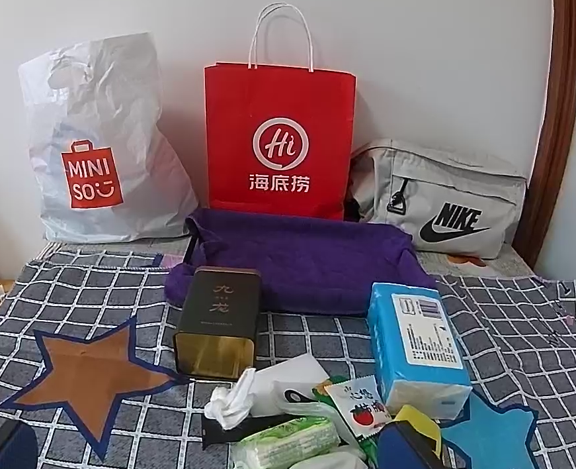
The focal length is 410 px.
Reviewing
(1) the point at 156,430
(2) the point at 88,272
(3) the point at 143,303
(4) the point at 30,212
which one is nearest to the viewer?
(1) the point at 156,430

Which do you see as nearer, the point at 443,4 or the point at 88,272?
the point at 88,272

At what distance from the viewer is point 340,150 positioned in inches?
25.32

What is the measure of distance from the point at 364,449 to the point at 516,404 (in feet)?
0.69

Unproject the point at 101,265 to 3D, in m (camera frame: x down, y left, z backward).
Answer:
(0.040, 0.272, -0.553)

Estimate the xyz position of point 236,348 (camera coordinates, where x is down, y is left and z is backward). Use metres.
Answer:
(0.109, 0.048, -0.376)

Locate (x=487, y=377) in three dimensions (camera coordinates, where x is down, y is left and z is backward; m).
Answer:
(0.161, -0.255, -0.441)

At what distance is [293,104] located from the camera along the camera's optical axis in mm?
605

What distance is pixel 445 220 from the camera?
679mm

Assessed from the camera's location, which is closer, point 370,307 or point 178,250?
point 370,307

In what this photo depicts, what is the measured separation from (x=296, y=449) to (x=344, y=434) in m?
0.07

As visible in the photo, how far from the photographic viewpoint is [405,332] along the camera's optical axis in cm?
40.9

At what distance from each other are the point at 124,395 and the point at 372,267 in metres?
0.41

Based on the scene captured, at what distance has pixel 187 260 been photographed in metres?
0.54

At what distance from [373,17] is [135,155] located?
1.623 ft

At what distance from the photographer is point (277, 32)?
664 millimetres

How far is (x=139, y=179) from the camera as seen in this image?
1.791 feet

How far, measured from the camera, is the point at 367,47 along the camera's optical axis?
2.266 ft

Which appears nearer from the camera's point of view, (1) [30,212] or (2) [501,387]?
(2) [501,387]

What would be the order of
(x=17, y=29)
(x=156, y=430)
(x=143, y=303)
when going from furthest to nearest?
1. (x=17, y=29)
2. (x=143, y=303)
3. (x=156, y=430)

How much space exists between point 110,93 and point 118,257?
247 millimetres

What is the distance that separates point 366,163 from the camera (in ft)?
2.33

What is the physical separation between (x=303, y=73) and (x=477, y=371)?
474mm
